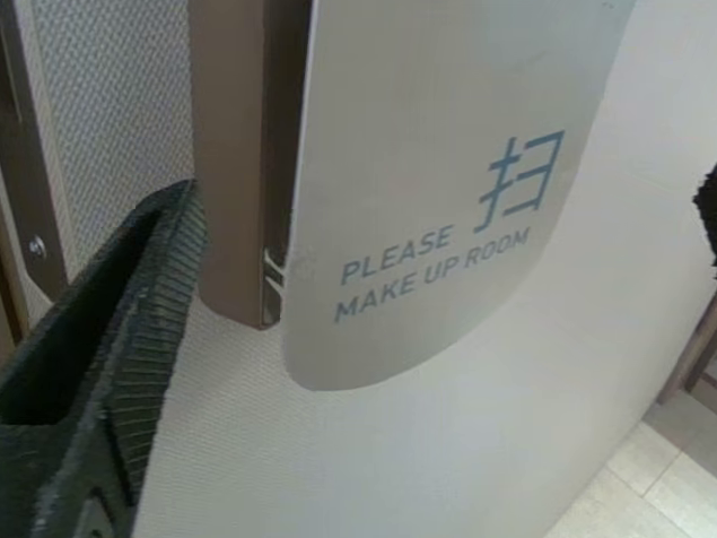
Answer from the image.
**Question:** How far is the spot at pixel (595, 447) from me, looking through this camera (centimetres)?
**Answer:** 95.0 centimeters

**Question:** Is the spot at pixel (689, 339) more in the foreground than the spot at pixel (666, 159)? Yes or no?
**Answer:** no

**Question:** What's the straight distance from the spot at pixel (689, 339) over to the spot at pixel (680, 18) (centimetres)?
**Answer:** 79.7 centimeters

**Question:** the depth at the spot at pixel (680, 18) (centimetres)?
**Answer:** 40.1 centimeters

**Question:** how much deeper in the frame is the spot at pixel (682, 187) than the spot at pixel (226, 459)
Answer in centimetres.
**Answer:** 24.7 centimeters

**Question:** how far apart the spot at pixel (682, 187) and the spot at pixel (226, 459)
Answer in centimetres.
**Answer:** 42.8 centimeters

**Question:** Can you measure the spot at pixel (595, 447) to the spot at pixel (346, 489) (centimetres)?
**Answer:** 61.4 centimeters

